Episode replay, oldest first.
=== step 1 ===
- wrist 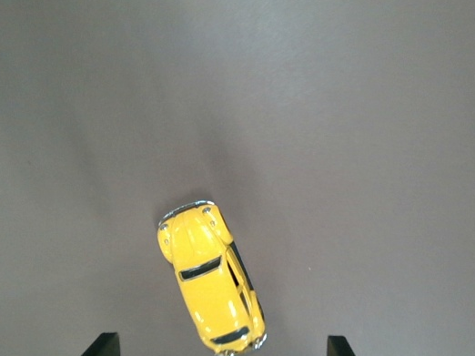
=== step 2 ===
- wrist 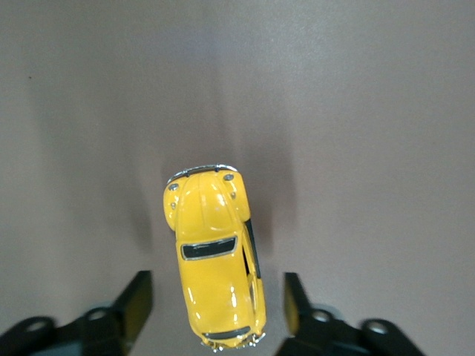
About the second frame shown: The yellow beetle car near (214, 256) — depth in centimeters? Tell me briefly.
14.4 cm.

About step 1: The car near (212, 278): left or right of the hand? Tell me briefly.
Left, as far as I can tell.

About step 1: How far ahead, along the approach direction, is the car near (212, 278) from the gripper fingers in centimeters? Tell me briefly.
5.8 cm forward.

